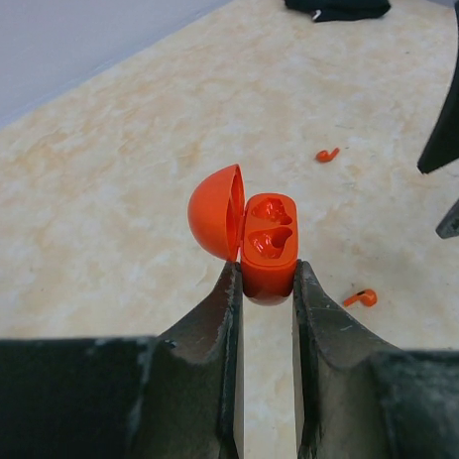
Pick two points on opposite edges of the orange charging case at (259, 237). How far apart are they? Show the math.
Actual span ≈ 4.6 cm
Edge pixels: (206, 179), (293, 274)
Span in pixels = √((293 − 206)² + (274 − 179)²) = 129 px
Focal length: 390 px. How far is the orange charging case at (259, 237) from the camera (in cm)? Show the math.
Distance from the camera = focal length × actual span / span in pixels = 390 × 4.6 / 129 = 13.9 cm
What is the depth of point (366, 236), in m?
0.415
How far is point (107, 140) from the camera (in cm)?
52.0
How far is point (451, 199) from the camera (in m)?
0.438
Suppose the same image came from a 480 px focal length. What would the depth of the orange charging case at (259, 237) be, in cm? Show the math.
Distance from the camera = focal length × actual span / span in pixels = 480 × 4.6 / 129 = 17.1 cm
